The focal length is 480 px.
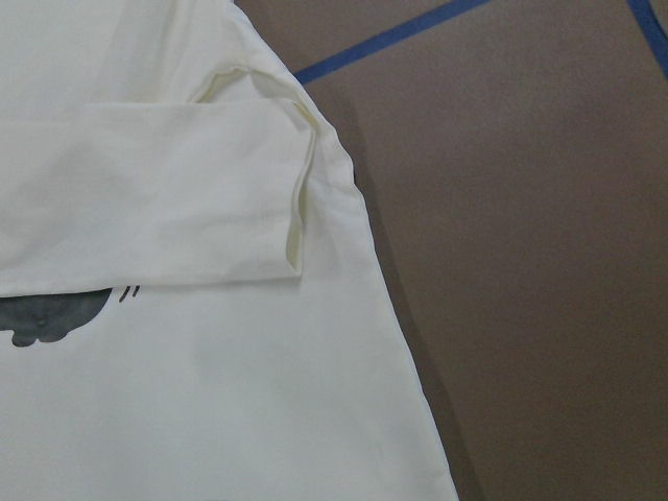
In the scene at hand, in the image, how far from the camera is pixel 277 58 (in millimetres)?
285

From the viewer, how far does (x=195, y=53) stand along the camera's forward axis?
32.2 cm

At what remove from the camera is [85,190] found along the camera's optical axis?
325 mm

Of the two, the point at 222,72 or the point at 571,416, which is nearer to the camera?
the point at 571,416

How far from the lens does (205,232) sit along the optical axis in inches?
11.15

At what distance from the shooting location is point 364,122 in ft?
0.91

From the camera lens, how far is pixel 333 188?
26.8 cm

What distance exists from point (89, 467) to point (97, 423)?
2.6 cm

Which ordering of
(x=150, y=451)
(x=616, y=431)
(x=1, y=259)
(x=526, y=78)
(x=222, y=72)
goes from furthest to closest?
(x=1, y=259) → (x=222, y=72) → (x=150, y=451) → (x=526, y=78) → (x=616, y=431)

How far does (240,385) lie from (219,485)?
55 millimetres

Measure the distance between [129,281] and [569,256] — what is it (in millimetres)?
251

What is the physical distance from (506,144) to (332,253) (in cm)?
10.8

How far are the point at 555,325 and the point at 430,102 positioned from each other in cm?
13.3

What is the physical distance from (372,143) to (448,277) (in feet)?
0.28

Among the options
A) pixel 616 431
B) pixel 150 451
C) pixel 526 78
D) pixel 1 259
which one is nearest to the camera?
pixel 616 431

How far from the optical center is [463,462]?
232mm

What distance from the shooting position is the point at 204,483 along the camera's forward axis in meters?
0.27

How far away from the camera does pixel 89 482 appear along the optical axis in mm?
292

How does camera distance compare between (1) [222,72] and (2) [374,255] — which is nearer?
(2) [374,255]

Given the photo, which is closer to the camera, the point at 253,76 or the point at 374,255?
the point at 374,255

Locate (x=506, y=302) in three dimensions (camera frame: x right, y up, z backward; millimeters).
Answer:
(84, -26, -238)

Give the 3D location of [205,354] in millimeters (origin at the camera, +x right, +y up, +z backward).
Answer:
(-76, -62, -283)

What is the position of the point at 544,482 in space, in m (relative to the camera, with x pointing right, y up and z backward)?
(0.095, -0.107, -0.220)
